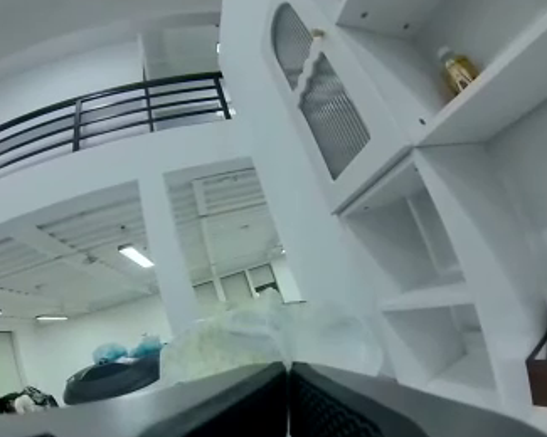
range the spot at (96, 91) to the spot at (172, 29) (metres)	1.333
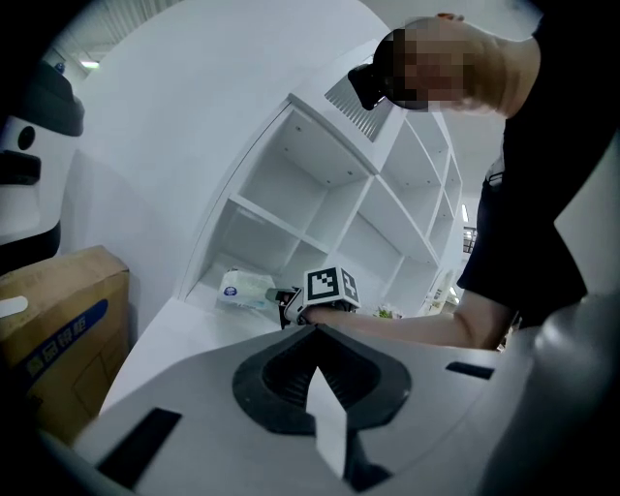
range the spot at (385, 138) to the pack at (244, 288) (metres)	0.555
